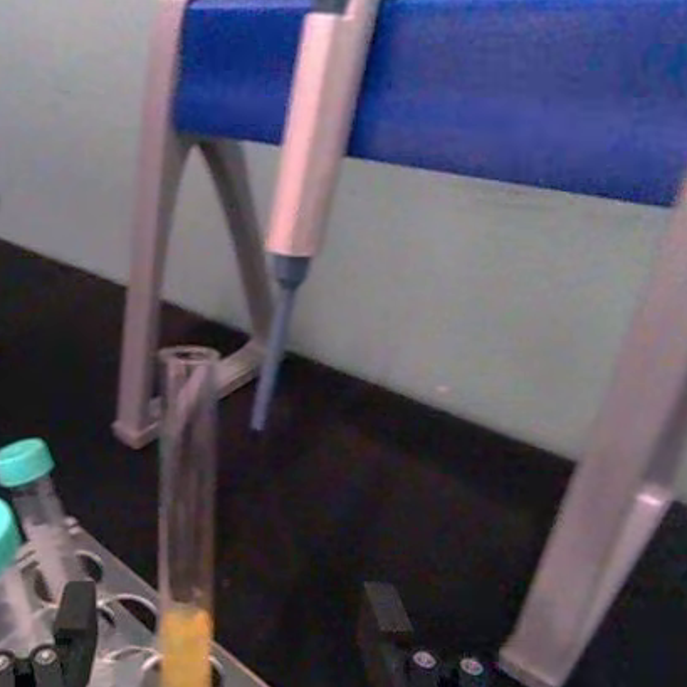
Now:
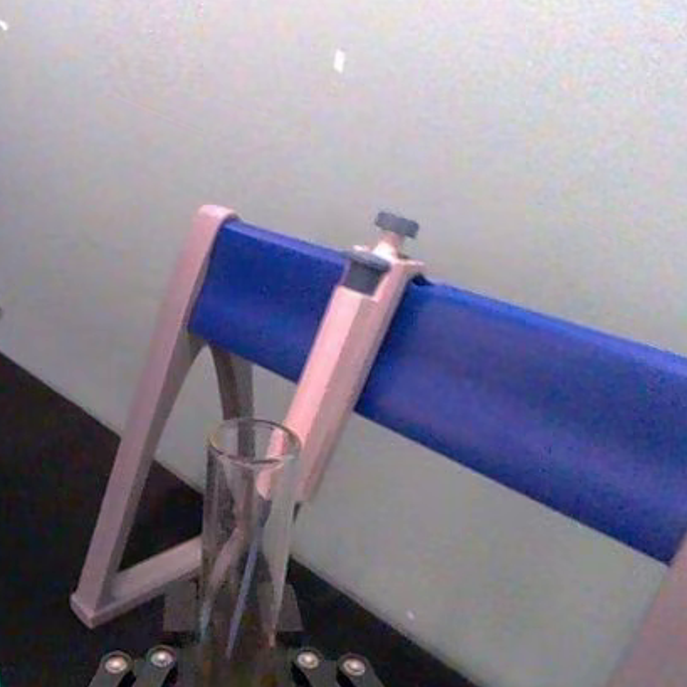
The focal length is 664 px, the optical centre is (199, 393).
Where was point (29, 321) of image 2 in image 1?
[26, 200]
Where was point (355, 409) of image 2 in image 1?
[346, 152]
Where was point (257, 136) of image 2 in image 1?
out of view
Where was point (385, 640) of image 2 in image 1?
[421, 417]
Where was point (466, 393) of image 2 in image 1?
[456, 99]
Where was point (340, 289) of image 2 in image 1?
[310, 18]
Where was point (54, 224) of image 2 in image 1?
[29, 87]
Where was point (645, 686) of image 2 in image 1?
[662, 333]
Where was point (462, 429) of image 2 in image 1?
[457, 137]
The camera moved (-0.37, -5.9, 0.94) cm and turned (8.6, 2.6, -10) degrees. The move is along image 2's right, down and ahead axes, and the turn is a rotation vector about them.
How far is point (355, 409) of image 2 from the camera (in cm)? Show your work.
In image 1: (346, 152)
Lens distortion: small
With the camera's turn undone = (346, 152) rotated by (-8.6, -2.6, 10) degrees = (339, 286)
Shift in y = 286 - 409 = -123 px
Pixels from centre = 286 - 393 = -107 px
Depth = (focal length · move down - pixels from centre · move ahead) / shift = (664 · (-5.9) - (-107) · 0.94) / (-123) = (-3917.6 - (-100.58)) / (-123) = -3817.02 / (-123) = 31.0 cm
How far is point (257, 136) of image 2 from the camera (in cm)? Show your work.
In image 1: out of view, so can't triangulate
Estimated depth ≈ 47.3 cm
